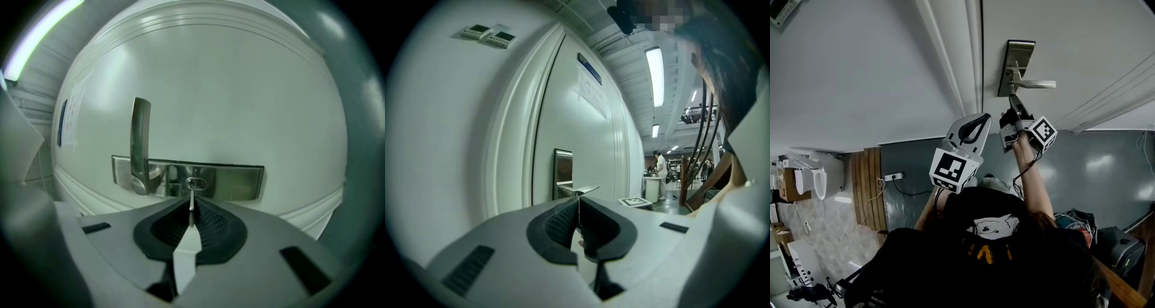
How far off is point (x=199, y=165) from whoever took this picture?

0.152 m

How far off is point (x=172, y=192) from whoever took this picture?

0.157 m

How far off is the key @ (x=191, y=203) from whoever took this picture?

0.099 m

